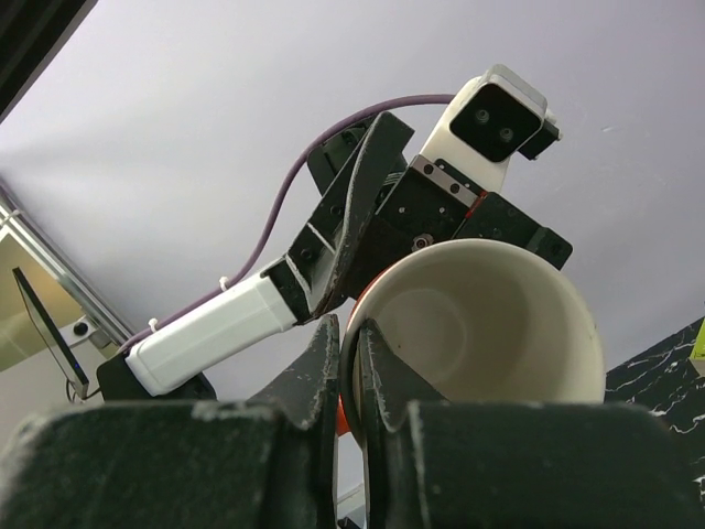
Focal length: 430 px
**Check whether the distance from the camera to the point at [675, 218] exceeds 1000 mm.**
nope

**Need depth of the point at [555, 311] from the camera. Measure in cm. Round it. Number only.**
14

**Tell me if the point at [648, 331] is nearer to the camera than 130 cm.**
yep

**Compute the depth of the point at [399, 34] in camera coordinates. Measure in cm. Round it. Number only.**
61

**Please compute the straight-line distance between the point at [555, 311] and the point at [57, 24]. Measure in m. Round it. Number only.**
2.35

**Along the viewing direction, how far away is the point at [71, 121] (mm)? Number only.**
723

